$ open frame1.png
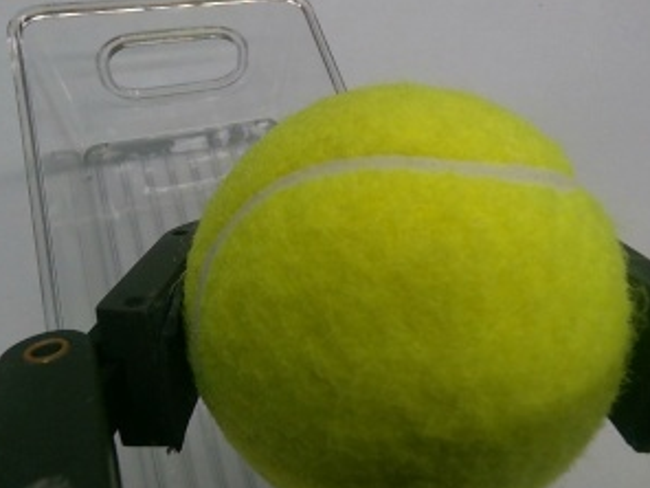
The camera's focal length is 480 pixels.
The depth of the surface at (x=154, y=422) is 7.2 cm.
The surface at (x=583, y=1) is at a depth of 33.4 cm.
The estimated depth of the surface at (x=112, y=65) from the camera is 22.3 cm.
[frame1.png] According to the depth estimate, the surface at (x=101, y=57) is 18.6 cm from the camera.
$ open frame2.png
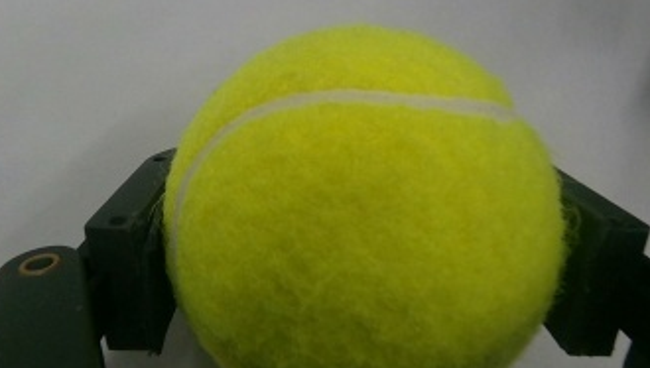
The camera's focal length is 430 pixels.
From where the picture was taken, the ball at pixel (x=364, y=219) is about 4.2 cm away.
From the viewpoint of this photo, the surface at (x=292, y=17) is 14.1 cm away.
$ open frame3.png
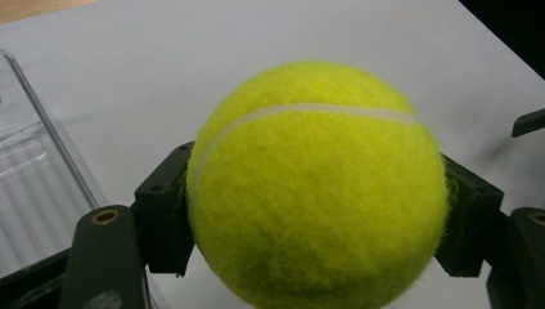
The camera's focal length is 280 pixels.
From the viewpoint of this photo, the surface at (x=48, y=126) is 22.3 cm away.
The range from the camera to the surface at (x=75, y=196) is 21.1 cm.
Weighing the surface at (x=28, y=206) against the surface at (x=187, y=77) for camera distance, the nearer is the surface at (x=28, y=206).
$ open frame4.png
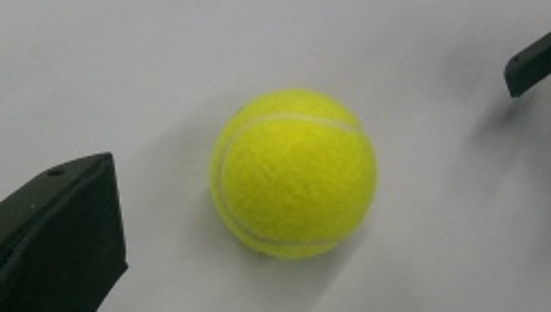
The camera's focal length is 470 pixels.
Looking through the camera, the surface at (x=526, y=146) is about 28.8 cm away.
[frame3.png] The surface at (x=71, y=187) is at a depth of 21.2 cm.
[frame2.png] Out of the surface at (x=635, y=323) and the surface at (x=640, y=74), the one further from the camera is the surface at (x=640, y=74).
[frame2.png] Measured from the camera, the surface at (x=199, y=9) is 13.2 cm away.
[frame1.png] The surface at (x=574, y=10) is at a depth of 32.9 cm.
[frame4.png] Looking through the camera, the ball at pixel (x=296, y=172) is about 16.0 cm away.
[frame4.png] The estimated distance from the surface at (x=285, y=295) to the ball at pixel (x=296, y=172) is 6.7 cm.
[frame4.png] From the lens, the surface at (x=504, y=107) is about 30.1 cm away.
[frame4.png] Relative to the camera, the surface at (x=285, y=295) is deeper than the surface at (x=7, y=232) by 13.3 cm.
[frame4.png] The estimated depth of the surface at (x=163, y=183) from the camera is 21.1 cm.
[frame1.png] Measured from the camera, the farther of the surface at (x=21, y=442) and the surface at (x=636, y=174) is the surface at (x=636, y=174).
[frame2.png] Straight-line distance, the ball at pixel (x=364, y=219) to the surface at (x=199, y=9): 11.7 cm.
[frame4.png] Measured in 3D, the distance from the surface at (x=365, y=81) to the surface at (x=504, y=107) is 10.0 cm.
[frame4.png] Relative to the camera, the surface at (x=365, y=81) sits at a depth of 27.9 cm.
